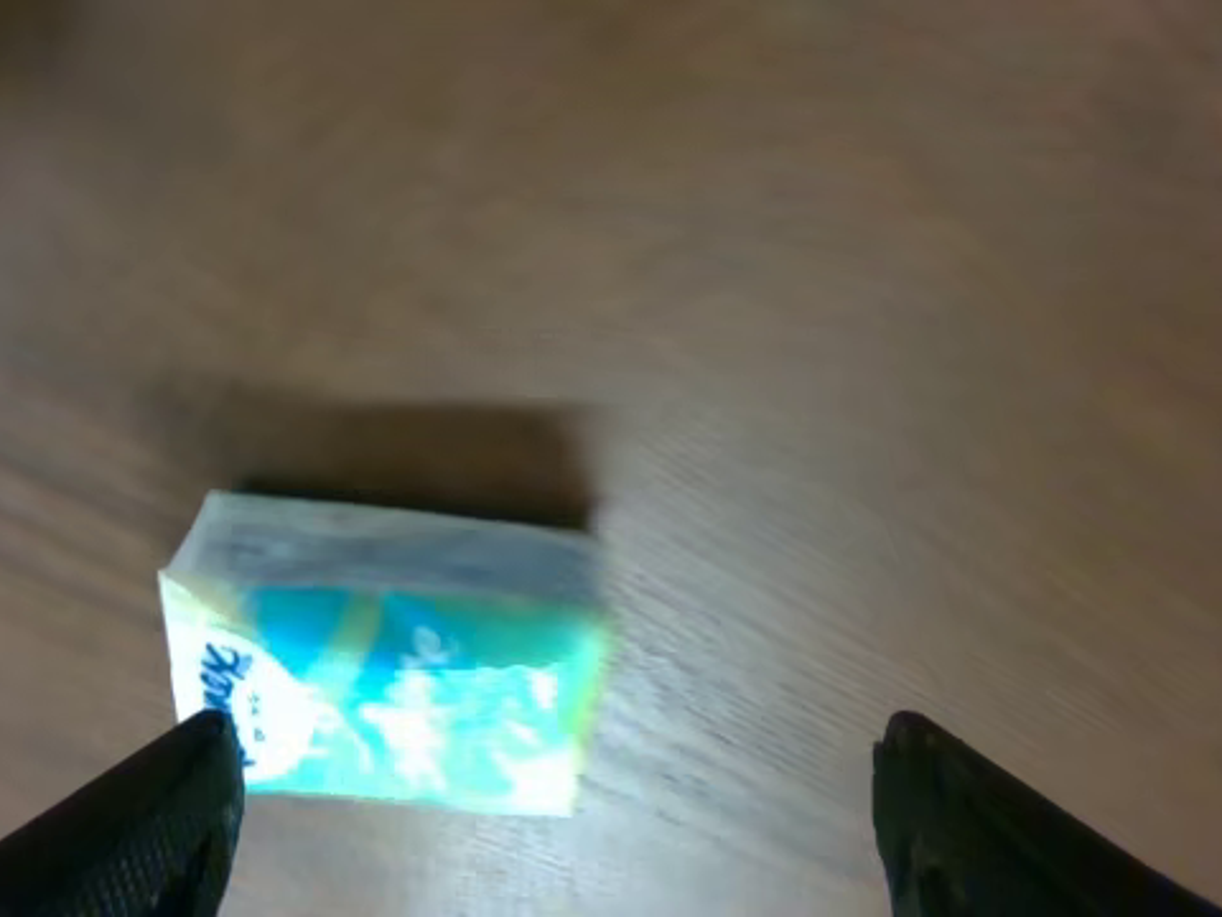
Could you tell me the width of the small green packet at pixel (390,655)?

70mm

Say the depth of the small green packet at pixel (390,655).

131mm

